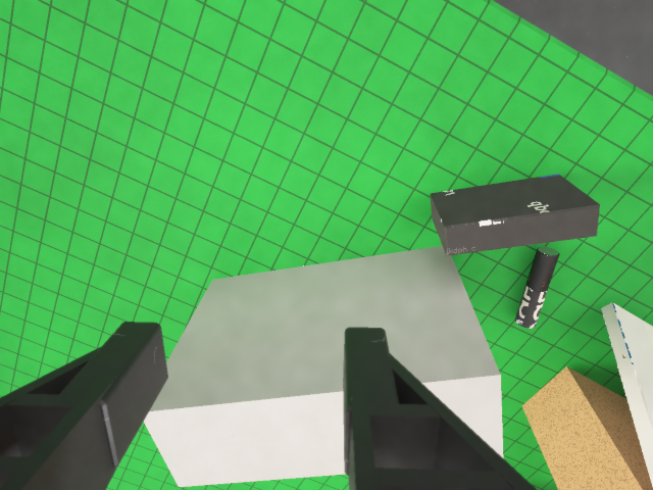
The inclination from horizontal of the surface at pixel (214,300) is 90 degrees.
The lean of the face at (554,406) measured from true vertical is 0 degrees.
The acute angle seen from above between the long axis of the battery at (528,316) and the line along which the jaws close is 87 degrees.
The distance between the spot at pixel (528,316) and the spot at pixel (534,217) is 7.8cm.
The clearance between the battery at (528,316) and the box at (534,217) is 2.3cm.
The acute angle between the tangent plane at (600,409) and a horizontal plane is 90 degrees.
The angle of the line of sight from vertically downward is 27 degrees.
